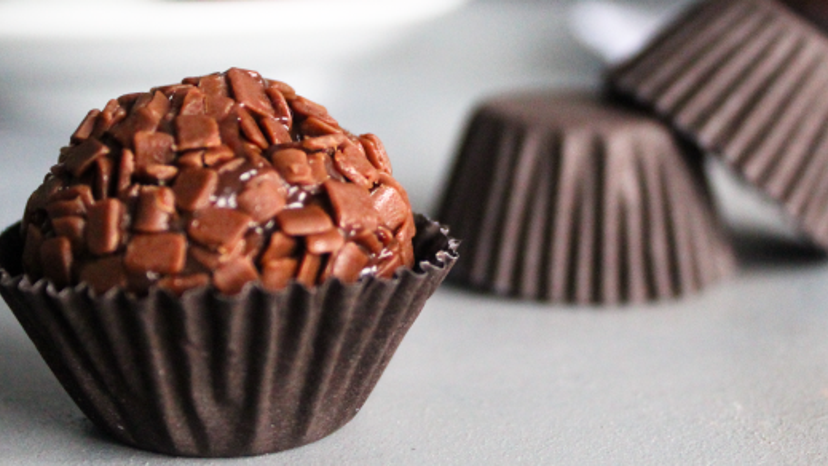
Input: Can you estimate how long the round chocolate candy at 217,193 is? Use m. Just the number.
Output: 0.029
